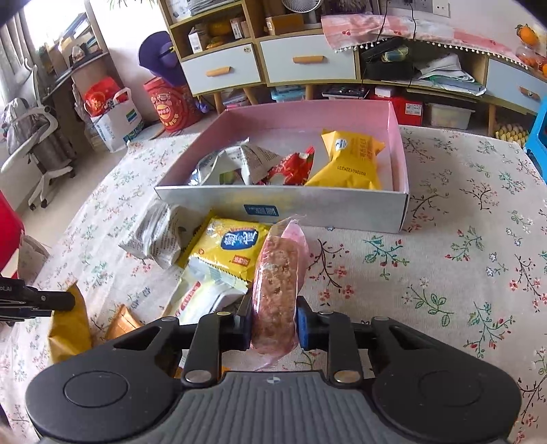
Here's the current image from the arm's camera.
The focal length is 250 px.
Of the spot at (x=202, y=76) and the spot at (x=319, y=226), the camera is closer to the spot at (x=319, y=226).
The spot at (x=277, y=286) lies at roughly 123 mm from the camera.
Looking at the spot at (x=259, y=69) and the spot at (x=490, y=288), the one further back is the spot at (x=259, y=69).
